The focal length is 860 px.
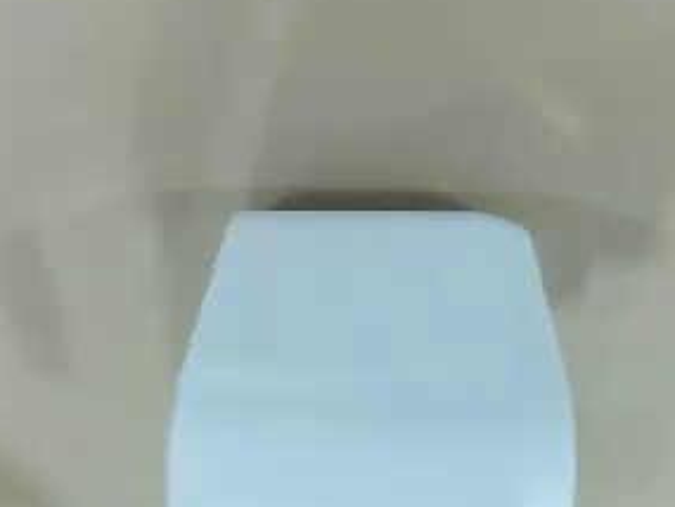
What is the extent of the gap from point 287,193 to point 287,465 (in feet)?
0.223

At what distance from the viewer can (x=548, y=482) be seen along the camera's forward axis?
0.082m

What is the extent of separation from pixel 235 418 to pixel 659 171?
0.091 metres

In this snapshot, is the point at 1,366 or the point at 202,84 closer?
the point at 202,84

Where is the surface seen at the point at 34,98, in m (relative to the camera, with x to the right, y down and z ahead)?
(-0.051, -0.026, 0.136)

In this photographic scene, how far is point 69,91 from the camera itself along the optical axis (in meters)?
0.136

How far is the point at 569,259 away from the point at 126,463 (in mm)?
104

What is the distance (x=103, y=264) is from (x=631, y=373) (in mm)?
107

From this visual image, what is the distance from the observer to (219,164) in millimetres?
143

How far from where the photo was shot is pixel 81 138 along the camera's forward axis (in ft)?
0.461

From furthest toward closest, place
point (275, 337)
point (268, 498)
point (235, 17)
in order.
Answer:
point (235, 17) → point (275, 337) → point (268, 498)

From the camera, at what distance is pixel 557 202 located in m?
0.147

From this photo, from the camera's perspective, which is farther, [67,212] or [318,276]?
[67,212]

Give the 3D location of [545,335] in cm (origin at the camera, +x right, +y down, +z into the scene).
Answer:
(2.6, 1.0, 10.7)

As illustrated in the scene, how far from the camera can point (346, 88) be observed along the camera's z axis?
136 mm

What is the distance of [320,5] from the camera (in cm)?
12.9

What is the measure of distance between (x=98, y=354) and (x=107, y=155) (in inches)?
1.72

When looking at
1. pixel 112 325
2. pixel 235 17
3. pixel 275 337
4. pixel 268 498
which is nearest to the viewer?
pixel 268 498

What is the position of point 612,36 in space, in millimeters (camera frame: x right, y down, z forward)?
(44, -35, 131)

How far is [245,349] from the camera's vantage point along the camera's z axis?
0.338ft

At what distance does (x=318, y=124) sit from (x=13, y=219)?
0.058 m

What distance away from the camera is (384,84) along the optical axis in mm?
136
